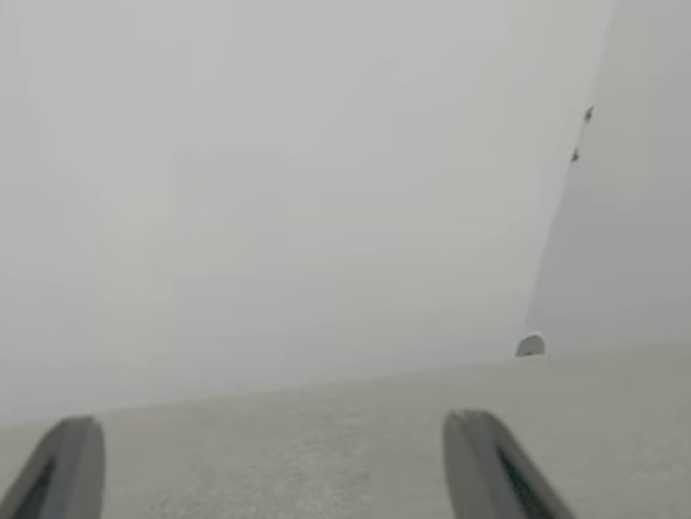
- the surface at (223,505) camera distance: 0.33 meters
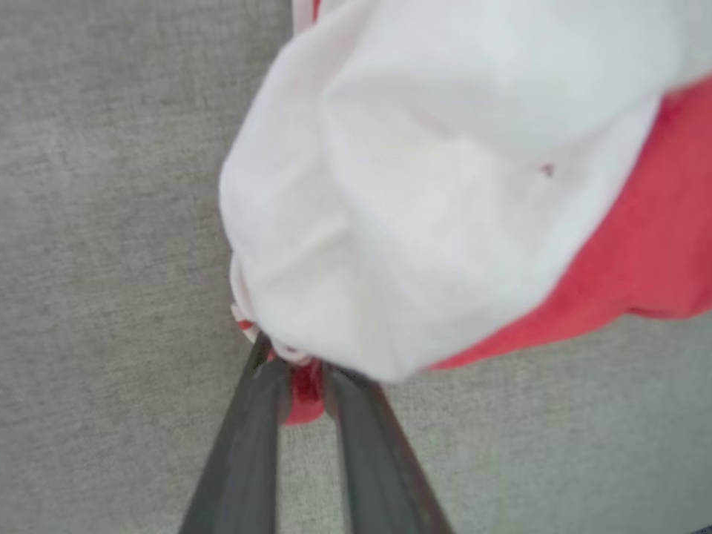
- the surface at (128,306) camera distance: 0.08 meters
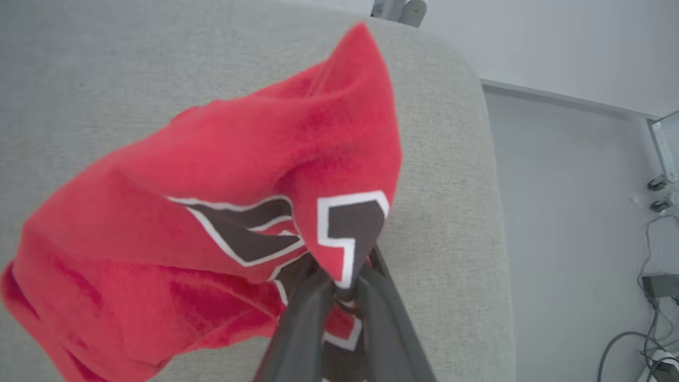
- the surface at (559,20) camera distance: 0.48 meters
